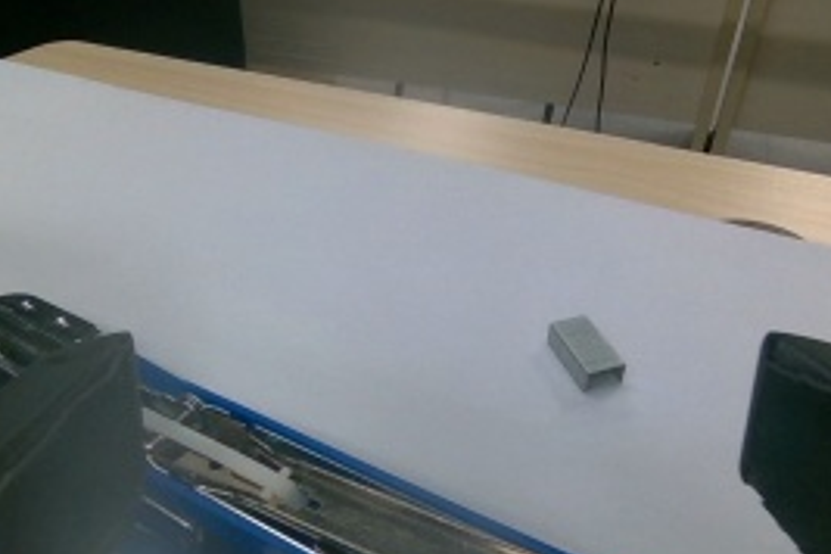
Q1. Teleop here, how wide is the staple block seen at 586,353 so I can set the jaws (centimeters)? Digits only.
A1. 1.5

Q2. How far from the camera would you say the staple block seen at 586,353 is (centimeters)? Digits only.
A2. 19.9

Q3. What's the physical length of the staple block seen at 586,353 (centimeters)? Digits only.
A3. 2.5

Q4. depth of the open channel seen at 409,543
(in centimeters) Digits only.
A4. 12.2

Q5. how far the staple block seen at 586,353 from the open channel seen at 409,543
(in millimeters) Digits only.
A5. 99

